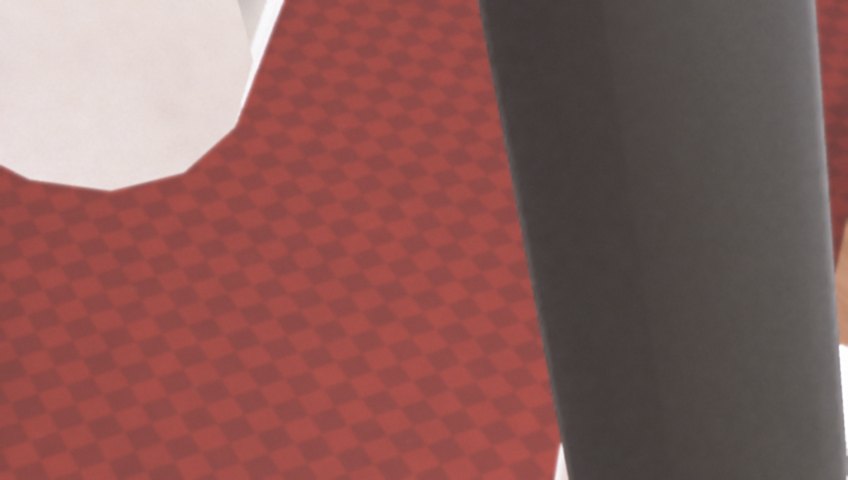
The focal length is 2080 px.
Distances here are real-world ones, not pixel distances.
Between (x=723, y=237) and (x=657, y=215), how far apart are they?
15mm

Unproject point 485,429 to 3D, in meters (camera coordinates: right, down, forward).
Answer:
(0.062, 0.190, 2.084)

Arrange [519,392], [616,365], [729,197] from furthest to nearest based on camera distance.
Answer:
[519,392] > [616,365] > [729,197]

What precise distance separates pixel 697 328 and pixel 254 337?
5.807 ft

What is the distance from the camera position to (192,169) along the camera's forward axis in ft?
7.81

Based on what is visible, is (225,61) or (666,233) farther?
(225,61)

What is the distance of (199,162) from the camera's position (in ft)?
7.85

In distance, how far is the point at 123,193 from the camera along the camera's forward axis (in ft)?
7.69

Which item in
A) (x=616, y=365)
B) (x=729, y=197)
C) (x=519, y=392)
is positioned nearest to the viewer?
(x=729, y=197)

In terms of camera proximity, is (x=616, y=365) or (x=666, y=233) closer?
(x=666, y=233)

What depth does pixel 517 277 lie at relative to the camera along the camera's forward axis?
7.417 ft

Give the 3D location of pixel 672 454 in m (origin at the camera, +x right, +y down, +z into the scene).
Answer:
(0.053, 0.046, 0.443)

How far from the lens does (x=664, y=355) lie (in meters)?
0.42

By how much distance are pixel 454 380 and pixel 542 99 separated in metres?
1.75

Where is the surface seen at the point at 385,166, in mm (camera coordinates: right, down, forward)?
(-44, -85, 2399)

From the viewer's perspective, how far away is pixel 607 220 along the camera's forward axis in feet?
1.33

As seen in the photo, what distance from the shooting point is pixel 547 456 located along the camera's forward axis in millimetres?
2059

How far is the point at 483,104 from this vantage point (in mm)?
2497

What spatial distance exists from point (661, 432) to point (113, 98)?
0.14 m

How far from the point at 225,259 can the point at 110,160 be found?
180.8 centimetres

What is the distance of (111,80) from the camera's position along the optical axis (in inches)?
17.68

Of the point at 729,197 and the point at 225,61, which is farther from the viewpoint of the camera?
the point at 225,61

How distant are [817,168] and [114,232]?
1.92m
